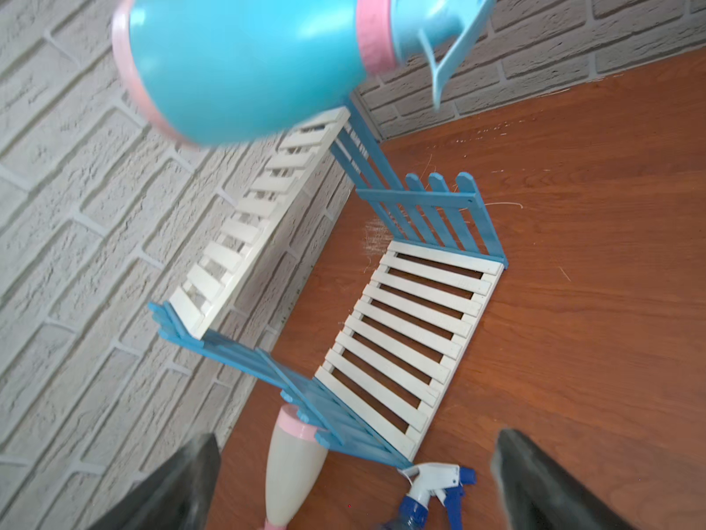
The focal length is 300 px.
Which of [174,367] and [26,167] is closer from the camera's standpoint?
[26,167]

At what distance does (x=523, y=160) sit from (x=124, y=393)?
0.77 m

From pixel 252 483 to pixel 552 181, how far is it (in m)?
0.66

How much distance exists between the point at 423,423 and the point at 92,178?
0.58 meters

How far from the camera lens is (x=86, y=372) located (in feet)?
1.52

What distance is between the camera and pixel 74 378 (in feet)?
1.50

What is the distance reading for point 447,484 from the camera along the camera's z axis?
31.8 cm

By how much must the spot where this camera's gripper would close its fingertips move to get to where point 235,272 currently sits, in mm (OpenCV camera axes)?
(-114, -46, 192)

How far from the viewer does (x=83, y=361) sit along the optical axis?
0.46 metres

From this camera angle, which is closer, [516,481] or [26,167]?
[516,481]

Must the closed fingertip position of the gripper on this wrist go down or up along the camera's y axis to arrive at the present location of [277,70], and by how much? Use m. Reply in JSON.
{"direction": "up", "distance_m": 0.158}

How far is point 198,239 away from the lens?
0.57 m

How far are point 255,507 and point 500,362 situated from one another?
0.43m

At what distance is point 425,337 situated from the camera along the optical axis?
0.43 m

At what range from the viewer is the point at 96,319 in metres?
0.47

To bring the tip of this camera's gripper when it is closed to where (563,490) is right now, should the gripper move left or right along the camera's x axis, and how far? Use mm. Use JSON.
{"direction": "right", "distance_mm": 47}

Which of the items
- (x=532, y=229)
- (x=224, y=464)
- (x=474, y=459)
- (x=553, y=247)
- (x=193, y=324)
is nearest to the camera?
(x=193, y=324)

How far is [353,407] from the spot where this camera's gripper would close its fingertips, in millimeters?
376

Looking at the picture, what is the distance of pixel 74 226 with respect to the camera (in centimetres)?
45.1

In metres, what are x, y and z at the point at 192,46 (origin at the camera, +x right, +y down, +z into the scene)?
(-0.093, -0.119, 0.179)

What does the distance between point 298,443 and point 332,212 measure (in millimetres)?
532

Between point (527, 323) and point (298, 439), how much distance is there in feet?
1.07

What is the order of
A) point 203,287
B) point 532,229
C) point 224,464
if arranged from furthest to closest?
point 224,464
point 532,229
point 203,287

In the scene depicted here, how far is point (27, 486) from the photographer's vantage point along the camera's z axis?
1.386 ft

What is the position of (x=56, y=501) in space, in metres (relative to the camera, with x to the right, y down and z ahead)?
(-0.443, 0.331, 0.444)

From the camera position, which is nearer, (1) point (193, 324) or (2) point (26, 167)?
(1) point (193, 324)

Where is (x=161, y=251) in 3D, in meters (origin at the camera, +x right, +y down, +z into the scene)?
(-0.334, -0.022, 0.529)
